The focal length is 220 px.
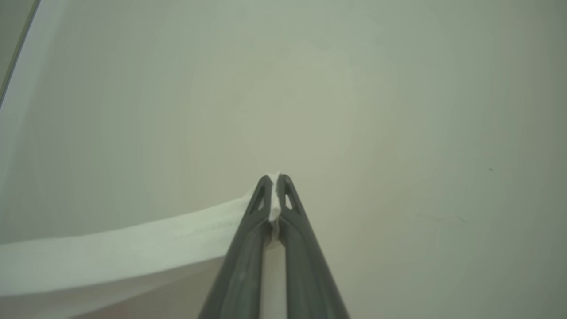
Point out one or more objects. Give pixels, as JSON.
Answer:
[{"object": "white sleeve", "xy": [132, 247]}]

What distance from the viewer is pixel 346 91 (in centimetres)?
36.0

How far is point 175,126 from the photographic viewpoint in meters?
0.379
